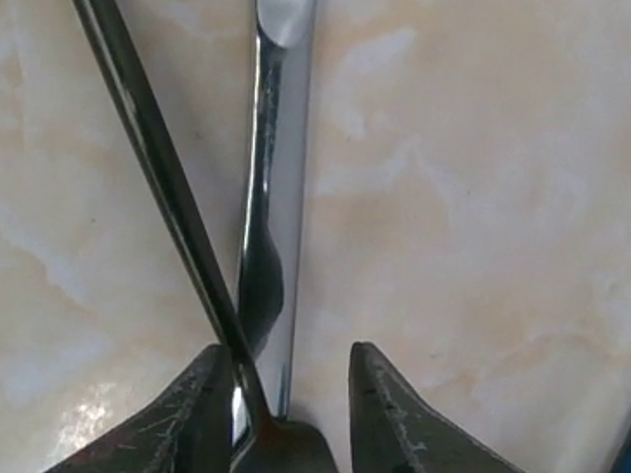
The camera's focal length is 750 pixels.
As for the spot at (x=266, y=134) and the spot at (x=590, y=458), the farther away is the spot at (x=590, y=458).
In this photo, of the spot at (x=524, y=465) and the spot at (x=115, y=193), the one closer to the camera is the spot at (x=115, y=193).
From where the picture was taken, the spot at (x=51, y=347) is about 15.7 cm away.
Of the spot at (x=619, y=257) and the spot at (x=356, y=373), the camera is farther from the spot at (x=619, y=257).
The vector from the spot at (x=619, y=257) to the spot at (x=266, y=134) has a length of 10.1 cm.
A straight line from the spot at (x=524, y=465) to the spot at (x=115, y=193) would be 13.2 cm long.
